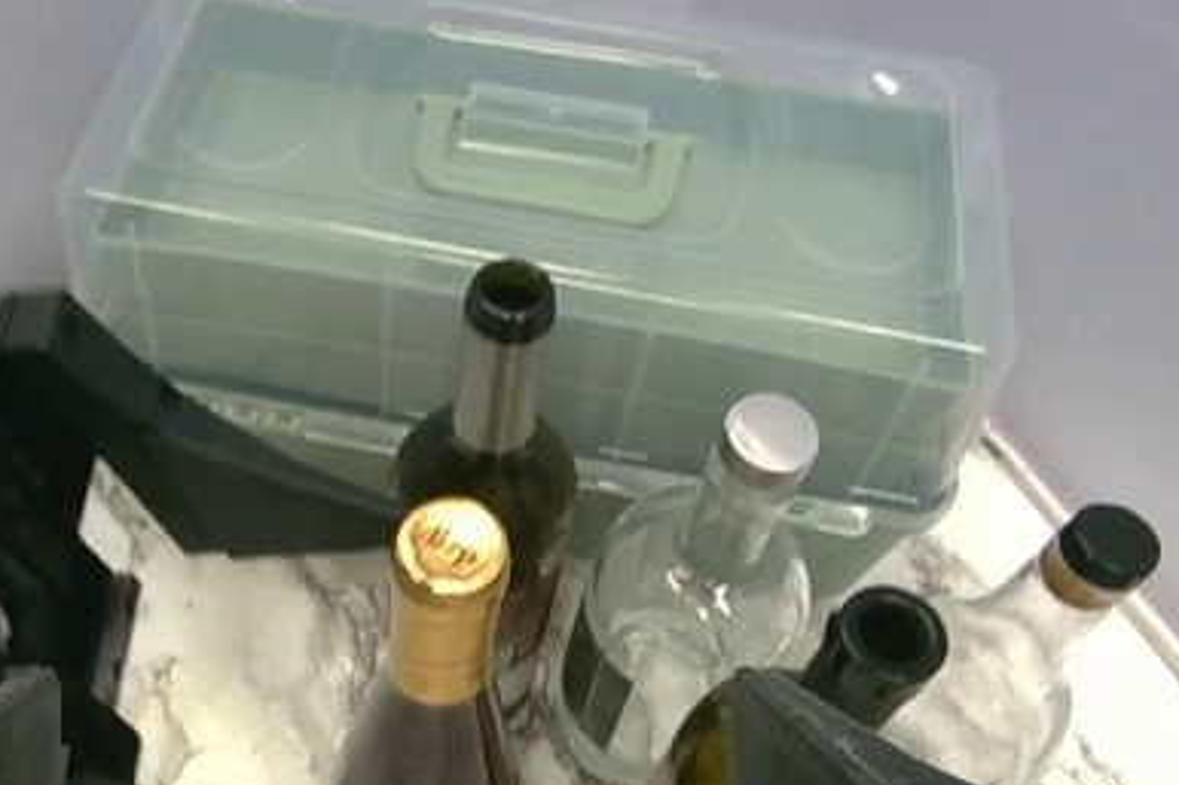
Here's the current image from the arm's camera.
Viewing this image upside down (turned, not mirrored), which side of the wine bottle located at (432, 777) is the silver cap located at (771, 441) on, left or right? left
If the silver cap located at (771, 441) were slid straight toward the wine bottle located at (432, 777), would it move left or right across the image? left
